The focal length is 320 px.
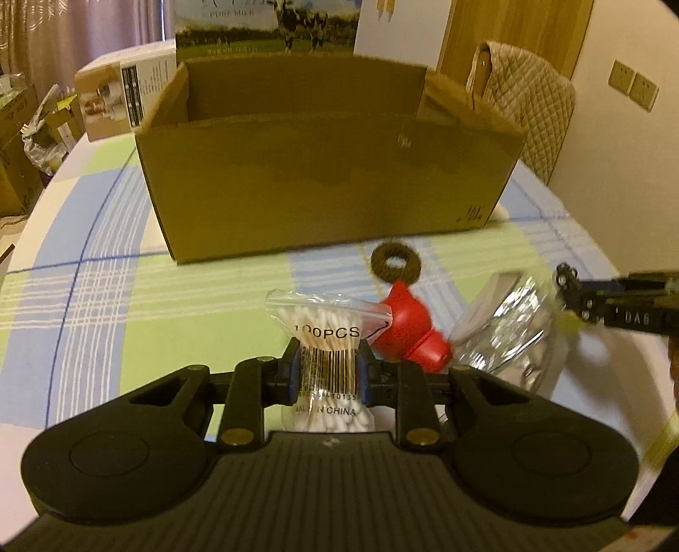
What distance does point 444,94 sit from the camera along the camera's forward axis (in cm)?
34.7

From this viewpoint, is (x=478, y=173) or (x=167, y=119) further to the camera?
(x=478, y=173)

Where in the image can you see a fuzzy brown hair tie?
(395, 262)

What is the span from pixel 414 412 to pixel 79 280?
0.312 metres

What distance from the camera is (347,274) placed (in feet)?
0.913

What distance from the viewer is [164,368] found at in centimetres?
20.0

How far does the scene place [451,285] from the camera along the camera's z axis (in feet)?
0.925

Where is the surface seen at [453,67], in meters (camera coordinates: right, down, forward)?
(0.301, -0.493, 0.616)

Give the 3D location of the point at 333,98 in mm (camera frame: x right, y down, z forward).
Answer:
(4, -230, 381)

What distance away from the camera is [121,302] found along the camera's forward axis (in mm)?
229

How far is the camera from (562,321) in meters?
0.262

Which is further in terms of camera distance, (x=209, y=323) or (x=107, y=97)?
(x=107, y=97)

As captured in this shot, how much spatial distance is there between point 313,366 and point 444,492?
0.313 ft

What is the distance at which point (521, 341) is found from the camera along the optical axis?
160 millimetres

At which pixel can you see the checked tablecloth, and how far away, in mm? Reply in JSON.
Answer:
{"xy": [106, 314], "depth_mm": 219}

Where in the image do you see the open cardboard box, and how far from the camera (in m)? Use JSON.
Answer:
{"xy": [322, 187], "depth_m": 0.239}

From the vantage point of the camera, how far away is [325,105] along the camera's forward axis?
38.8 cm

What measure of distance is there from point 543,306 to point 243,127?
22.0 centimetres

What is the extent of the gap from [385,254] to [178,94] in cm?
26.3

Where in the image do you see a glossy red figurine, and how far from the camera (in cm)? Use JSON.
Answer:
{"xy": [407, 335], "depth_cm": 20.2}

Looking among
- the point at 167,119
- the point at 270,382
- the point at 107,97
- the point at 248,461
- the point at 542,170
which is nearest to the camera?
the point at 248,461
